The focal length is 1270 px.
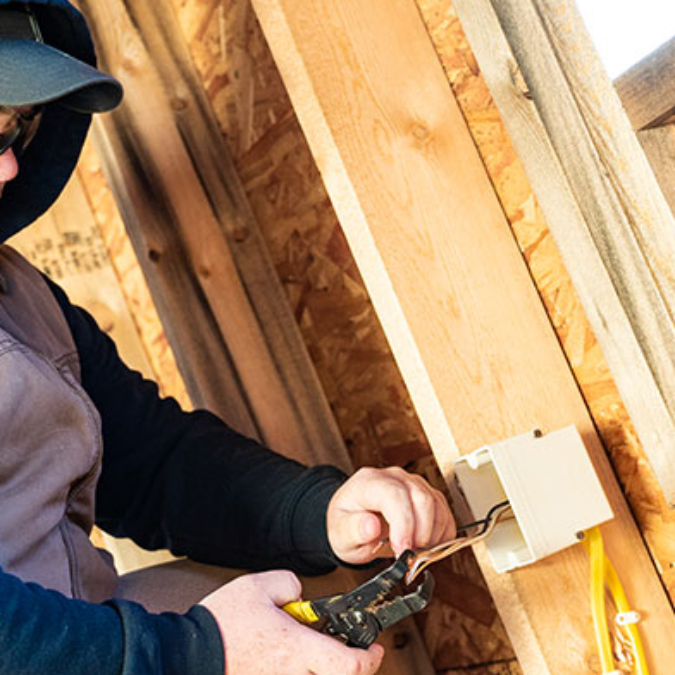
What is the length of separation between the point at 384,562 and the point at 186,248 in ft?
2.11

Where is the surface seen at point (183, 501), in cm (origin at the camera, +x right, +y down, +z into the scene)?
(-21, 23, 173)

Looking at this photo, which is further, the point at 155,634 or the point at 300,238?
the point at 300,238

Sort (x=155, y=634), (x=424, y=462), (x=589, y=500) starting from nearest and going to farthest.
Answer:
(x=155, y=634) < (x=589, y=500) < (x=424, y=462)

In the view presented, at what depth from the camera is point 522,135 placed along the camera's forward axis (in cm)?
149

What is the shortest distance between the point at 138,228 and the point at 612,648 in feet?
3.43

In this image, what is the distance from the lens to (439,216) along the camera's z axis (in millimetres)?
1577

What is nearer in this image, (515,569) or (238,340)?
(515,569)

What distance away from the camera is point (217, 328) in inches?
80.9

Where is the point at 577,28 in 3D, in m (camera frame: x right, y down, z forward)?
(0.26, -0.33, 1.38)

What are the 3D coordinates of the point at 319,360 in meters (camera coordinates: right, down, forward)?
(-0.03, 0.04, 2.05)

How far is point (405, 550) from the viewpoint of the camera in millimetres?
1376

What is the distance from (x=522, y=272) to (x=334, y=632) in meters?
0.56

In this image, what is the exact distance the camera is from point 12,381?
1385 mm

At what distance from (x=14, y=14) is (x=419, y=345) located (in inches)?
24.2

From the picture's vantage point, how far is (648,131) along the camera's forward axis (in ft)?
4.71

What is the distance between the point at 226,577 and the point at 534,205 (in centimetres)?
63

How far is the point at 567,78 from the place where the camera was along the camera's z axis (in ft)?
4.52

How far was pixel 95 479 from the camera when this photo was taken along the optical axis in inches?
60.9

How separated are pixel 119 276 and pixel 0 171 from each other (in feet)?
3.32

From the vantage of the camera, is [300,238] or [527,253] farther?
[300,238]

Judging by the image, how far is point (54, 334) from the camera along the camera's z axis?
1.65 meters

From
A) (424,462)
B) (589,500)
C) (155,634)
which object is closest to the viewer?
(155,634)
